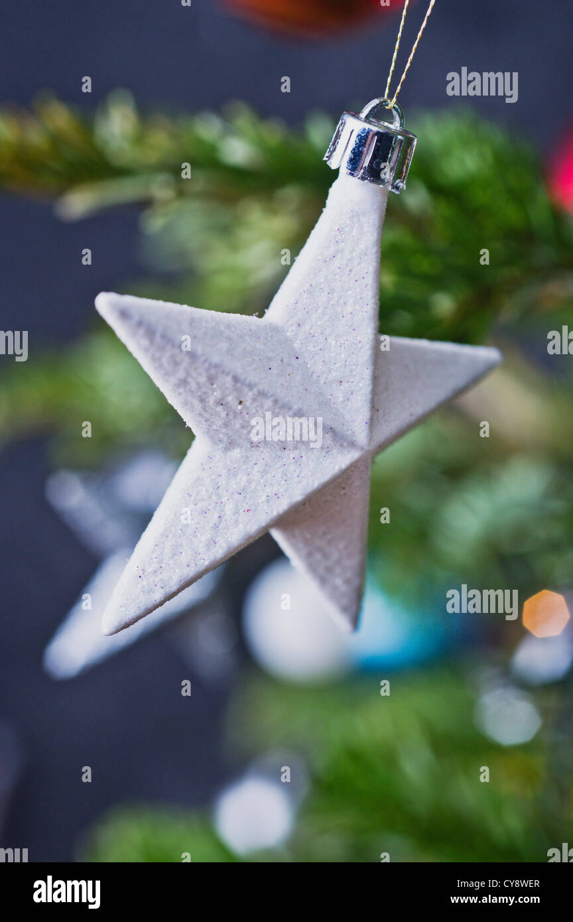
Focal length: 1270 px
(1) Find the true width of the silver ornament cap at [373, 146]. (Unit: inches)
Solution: 0.5
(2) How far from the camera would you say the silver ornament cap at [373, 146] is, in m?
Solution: 0.167
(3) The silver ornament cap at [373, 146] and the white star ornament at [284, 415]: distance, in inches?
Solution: 1.5
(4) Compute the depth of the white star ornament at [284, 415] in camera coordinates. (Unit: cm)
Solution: 16.9
